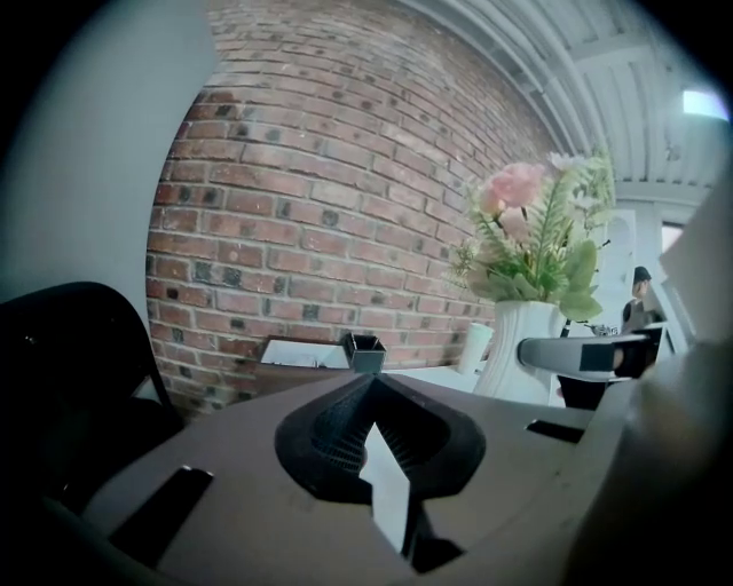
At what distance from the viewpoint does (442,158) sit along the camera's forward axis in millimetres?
443

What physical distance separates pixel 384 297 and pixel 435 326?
9.31 inches

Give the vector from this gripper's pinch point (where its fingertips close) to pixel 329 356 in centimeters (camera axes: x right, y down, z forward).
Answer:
(-11.3, 12.3, 33.4)

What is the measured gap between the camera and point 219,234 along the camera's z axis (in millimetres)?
308

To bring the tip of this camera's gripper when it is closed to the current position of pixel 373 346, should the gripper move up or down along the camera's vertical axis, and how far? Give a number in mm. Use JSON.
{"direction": "down", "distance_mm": 96}

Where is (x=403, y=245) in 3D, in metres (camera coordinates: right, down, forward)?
(0.098, -0.126, 0.463)

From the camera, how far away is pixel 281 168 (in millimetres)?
322

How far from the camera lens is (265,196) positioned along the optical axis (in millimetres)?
326

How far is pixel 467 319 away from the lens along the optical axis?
0.624 m

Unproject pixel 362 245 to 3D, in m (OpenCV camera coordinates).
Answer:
(-0.014, -0.115, 0.426)

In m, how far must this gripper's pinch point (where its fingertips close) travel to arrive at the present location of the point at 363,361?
0.312

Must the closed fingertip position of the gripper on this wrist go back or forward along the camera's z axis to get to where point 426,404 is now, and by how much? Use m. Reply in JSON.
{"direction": "back", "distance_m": 0.044}

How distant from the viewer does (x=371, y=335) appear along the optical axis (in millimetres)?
479

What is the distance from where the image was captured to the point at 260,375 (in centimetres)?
28.3

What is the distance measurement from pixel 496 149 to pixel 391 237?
678 mm

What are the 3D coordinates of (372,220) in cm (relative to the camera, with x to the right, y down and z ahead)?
(1.2, -18.0, 42.0)

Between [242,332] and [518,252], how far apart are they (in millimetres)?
523

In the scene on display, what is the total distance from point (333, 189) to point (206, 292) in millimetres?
392

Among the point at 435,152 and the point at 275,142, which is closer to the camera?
the point at 275,142

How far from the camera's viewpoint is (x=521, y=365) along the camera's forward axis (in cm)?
11.2

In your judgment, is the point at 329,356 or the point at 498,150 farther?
the point at 498,150

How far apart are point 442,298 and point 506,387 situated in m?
0.463

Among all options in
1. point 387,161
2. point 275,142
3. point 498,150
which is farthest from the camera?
point 498,150

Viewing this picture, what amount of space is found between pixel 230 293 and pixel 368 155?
48.1cm

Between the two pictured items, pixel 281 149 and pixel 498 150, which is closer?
pixel 281 149

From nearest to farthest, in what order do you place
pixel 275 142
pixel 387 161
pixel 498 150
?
1. pixel 275 142
2. pixel 387 161
3. pixel 498 150

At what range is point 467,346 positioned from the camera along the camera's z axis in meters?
0.557
